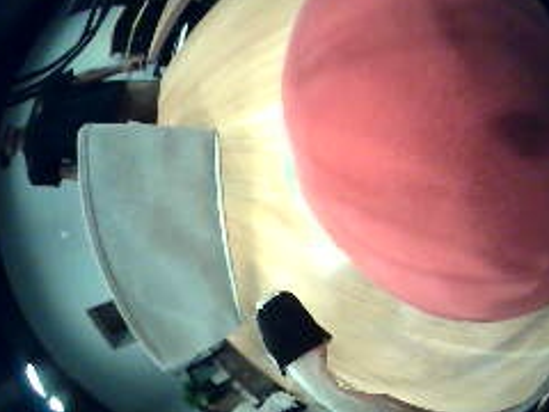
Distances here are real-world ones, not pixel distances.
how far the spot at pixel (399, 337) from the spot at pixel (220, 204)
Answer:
23.4 centimeters
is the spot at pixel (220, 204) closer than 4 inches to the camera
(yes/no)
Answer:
no
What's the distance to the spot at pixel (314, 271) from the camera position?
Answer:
13.6 centimeters
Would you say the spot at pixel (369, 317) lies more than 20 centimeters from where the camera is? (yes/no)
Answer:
no
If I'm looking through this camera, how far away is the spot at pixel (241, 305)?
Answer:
25.8 centimeters
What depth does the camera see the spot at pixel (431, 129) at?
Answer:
2.1 centimeters
